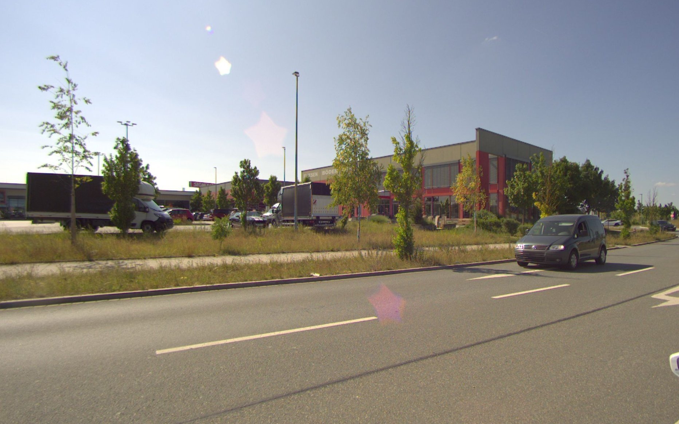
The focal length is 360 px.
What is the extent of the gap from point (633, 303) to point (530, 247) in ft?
20.2

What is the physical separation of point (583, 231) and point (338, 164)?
12413 millimetres

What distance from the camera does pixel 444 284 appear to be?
8390 mm

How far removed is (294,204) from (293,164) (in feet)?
8.84

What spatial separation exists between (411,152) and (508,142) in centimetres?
4142

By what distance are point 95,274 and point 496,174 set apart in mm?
47418

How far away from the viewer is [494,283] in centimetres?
855

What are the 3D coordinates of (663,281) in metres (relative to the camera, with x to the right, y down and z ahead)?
(7.91, 1.63, 8.69)

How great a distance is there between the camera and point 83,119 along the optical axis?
1357cm

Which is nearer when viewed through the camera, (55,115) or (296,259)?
(296,259)

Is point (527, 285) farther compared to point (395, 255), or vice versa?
point (395, 255)

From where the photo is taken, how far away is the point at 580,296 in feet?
22.9

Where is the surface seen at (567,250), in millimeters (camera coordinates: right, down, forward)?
(7456, 1226, 11700)

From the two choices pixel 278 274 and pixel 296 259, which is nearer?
pixel 278 274

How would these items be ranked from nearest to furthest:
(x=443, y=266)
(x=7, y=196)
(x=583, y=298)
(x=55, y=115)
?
1. (x=583, y=298)
2. (x=443, y=266)
3. (x=55, y=115)
4. (x=7, y=196)

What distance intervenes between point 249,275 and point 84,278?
358cm

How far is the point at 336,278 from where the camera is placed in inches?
364

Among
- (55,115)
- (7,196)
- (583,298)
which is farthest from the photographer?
(7,196)

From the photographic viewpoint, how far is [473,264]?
492 inches

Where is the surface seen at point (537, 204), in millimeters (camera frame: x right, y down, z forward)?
(10969, -406, 19799)

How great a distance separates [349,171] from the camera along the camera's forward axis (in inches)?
790

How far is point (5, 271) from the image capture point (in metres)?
8.36

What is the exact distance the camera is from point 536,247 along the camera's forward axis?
12.2 metres
